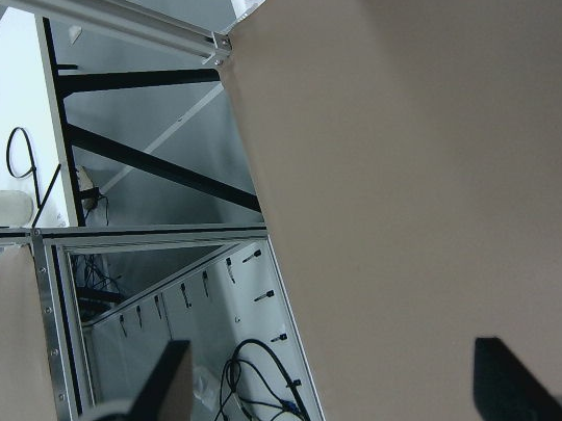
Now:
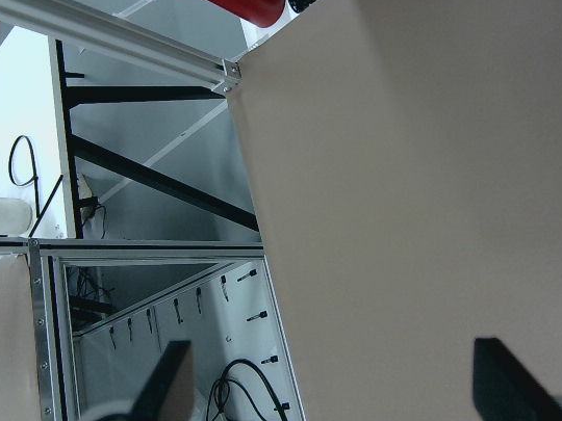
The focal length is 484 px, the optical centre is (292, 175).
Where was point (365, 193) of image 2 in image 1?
[364, 158]
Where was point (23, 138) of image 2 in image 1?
[19, 130]
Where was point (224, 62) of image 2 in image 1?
[214, 35]
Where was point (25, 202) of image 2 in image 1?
[25, 193]
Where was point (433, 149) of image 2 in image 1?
[431, 108]
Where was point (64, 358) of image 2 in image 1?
[73, 344]
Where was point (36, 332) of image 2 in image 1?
[45, 321]
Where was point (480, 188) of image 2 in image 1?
[480, 144]
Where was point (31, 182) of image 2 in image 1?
[30, 173]
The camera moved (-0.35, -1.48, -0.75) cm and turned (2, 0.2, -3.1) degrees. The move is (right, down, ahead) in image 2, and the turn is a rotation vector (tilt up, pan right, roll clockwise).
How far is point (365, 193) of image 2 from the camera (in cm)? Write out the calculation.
Match in image 1: (364, 158)
Lens distortion: small
Corrected for the turn = (364, 158) rotated by (-2, -0.2, 3.1) degrees = (363, 179)
Shift in y = 179 - 193 = -14 px
Pixels from centre = 179 - 175 = 4 px
Depth = (focal length · move down - pixels from centre · move ahead) / shift = (484 · (-1.48) - 4 · (-0.75)) / (-14) = (-716.32 - (-3)) / (-14) = -713.32 / (-14) = 51.0 cm
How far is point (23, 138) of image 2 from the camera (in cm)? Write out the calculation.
Match in image 1: (19, 130)
Lens distortion: small
Corrected for the turn = (19, 130) rotated by (-2, -0.2, 3.1) degrees = (20, 132)
Shift in y = 132 - 138 = -6 px, too small to triangulate
Depth ≈ 121.2 cm
